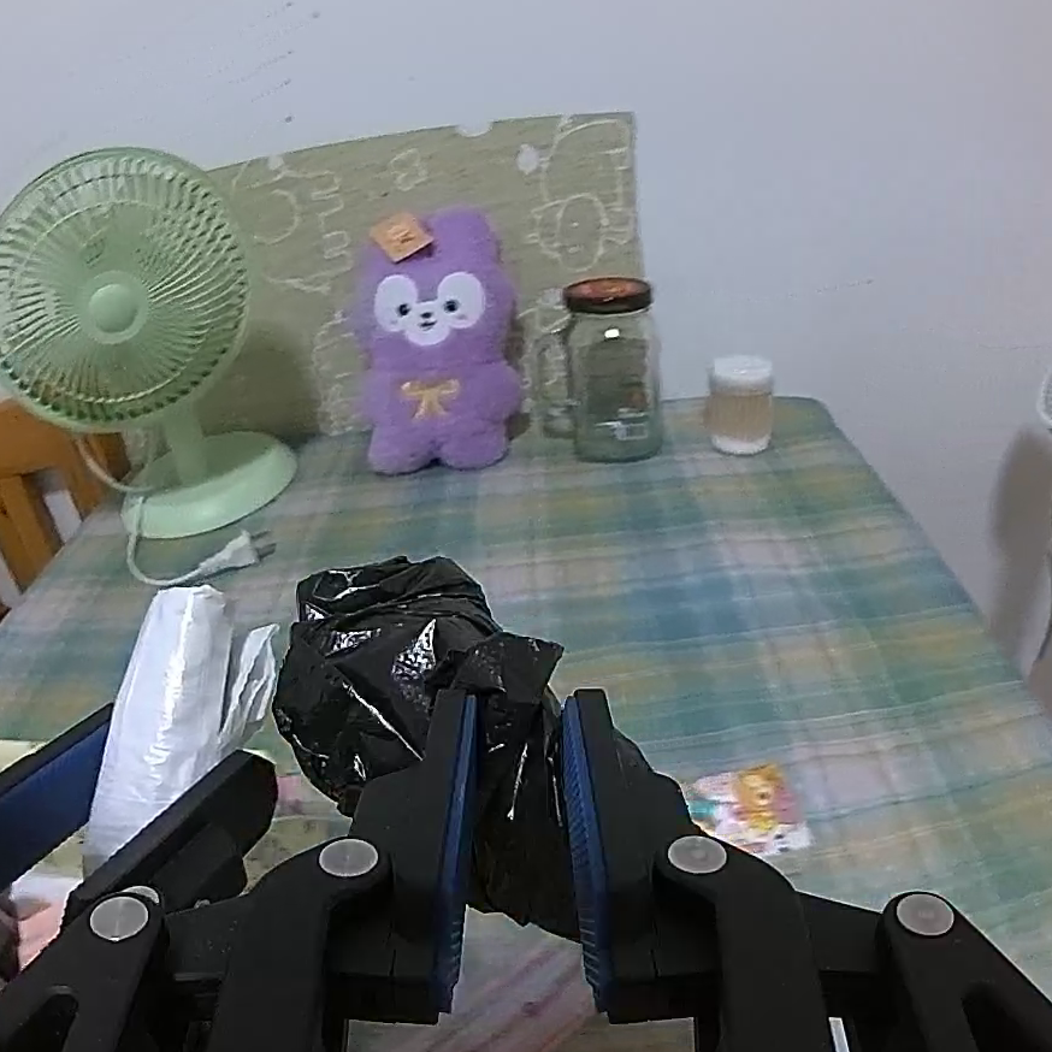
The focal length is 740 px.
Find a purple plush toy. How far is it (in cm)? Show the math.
Location: (432, 319)
Edges: (362, 346), (507, 334)
Span in the image = sqrt((507 - 362)^2 + (346 - 334)^2) = 145 px
Actual span ≈ 12.2 cm
Depth = focal length * actual span / span in the image = 740 * 12.2 / 145 = 62.3 cm
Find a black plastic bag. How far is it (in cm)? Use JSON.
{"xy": [385, 634], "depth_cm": 13.6}
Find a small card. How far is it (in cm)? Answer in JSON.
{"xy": [399, 232], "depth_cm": 59.6}
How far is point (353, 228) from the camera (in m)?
0.62
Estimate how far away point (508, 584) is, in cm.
48.1
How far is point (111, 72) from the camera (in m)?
0.53
